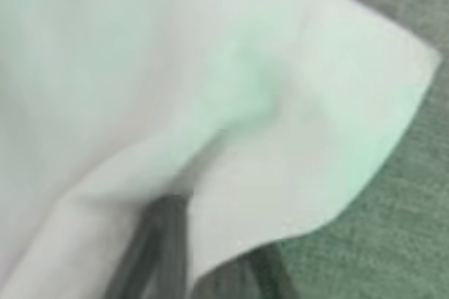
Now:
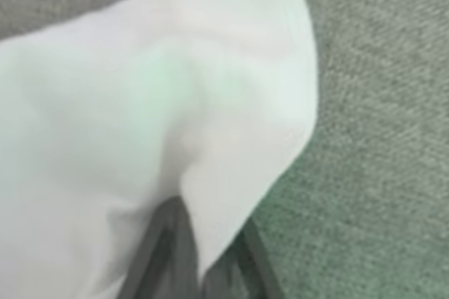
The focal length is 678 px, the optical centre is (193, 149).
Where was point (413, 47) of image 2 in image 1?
out of view
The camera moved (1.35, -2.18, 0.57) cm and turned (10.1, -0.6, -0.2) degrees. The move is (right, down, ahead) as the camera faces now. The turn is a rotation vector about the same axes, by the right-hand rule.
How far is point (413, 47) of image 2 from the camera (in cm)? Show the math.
Same point in image 1: out of view, so can't triangulate
Depth ≈ 10.9 cm
